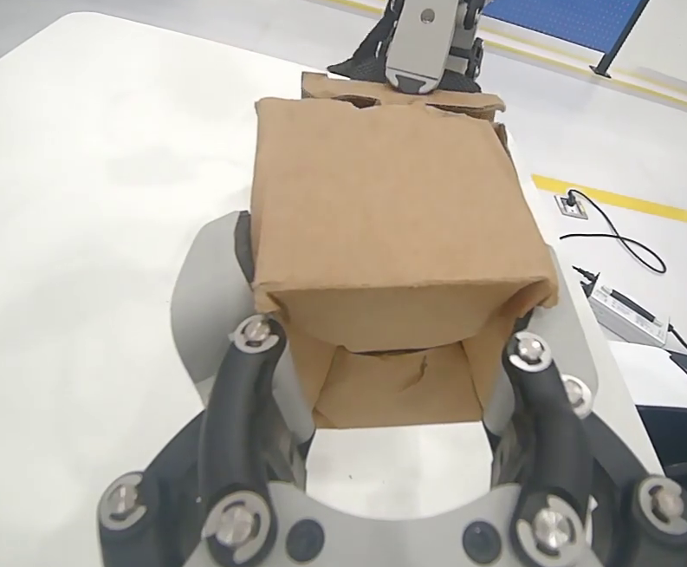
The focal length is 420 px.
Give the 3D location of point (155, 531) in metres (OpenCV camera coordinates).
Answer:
(-0.031, 0.041, 0.073)

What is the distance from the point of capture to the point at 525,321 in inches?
3.83

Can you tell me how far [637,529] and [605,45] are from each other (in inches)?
141.52

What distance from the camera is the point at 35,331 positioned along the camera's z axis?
253 mm

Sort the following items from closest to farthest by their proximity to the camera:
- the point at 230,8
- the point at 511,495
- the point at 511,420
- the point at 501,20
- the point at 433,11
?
the point at 511,495, the point at 511,420, the point at 433,11, the point at 230,8, the point at 501,20

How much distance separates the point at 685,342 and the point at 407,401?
5.065 feet

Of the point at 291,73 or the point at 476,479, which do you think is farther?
the point at 291,73

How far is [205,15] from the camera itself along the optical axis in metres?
2.028

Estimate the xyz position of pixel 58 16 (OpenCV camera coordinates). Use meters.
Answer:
(-1.207, -1.120, 1.732)

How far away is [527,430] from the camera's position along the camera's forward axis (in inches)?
3.03

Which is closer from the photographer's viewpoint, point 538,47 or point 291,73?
point 291,73

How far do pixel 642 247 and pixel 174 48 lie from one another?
1.713 meters

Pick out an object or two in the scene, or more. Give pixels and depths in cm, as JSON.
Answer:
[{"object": "carton", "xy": [387, 199], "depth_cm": 10.4}]

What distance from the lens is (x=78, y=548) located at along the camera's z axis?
7.59 inches

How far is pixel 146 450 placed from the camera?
0.225m

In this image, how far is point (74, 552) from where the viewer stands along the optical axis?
0.191 meters

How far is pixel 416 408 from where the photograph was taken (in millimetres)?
129
